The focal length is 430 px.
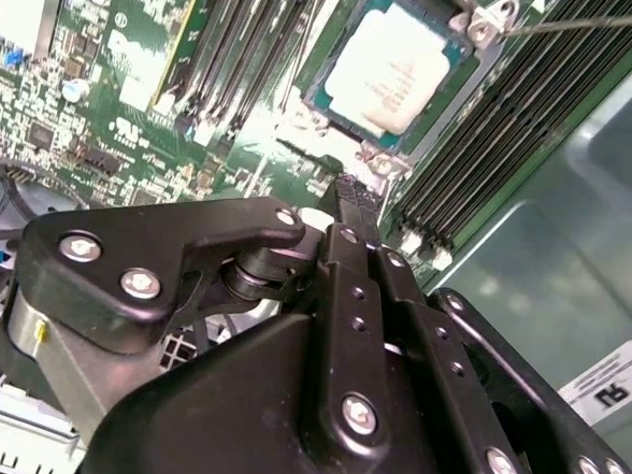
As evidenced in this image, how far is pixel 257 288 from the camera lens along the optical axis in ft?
0.37

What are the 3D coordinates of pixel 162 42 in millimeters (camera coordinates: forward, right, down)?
(188, -68, -86)

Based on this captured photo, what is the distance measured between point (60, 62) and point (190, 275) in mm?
159

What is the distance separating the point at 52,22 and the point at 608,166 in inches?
9.68

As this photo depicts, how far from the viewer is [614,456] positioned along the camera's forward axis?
3.47 inches

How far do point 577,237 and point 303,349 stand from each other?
0.477 feet

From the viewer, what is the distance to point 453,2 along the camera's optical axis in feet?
0.57

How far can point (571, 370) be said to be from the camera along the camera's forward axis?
14.8 cm

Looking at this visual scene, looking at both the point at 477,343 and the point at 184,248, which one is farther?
the point at 477,343

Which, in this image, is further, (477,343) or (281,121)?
(281,121)

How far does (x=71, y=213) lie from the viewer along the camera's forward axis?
0.08 m

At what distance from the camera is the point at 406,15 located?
17.2 centimetres

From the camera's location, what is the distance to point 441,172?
0.702 feet

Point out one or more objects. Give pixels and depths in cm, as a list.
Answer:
- green board [131, 81]: 19.7 cm
- cpu [390, 74]: 18.3 cm

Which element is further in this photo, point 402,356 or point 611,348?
point 611,348

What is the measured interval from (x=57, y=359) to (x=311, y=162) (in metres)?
0.16

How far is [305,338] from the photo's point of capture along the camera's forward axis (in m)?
0.08

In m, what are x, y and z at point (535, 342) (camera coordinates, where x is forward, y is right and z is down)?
(0.167, 0.086, 0.041)
